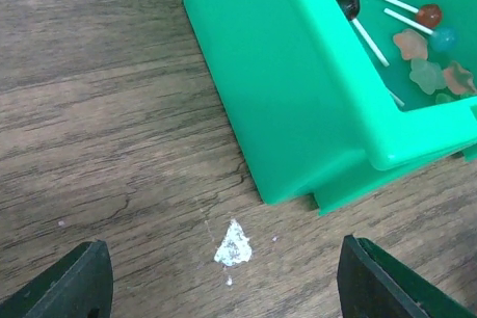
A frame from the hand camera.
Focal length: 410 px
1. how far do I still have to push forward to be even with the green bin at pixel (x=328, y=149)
26 mm.
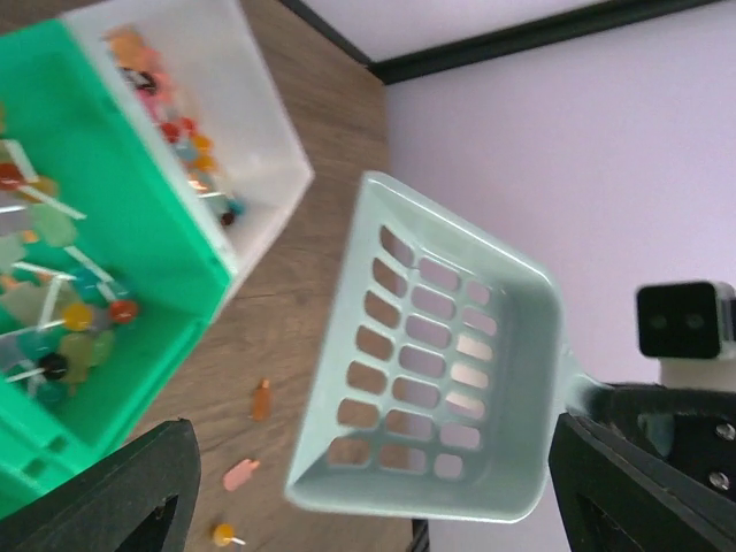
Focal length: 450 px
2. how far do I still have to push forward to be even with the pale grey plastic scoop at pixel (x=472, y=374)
64 mm.
